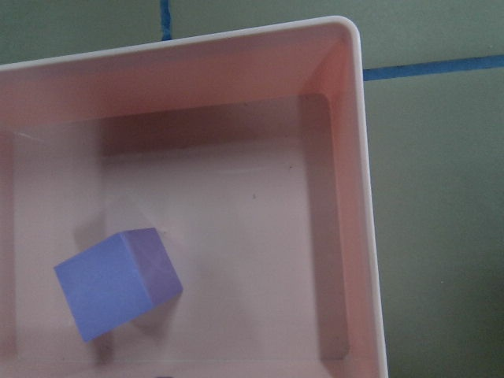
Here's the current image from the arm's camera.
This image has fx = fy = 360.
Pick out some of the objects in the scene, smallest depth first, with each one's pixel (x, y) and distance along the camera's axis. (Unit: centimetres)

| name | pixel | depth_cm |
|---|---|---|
| blue cube | [119, 279] | 26.3 |
| pink plastic bin | [246, 150] | 31.9 |

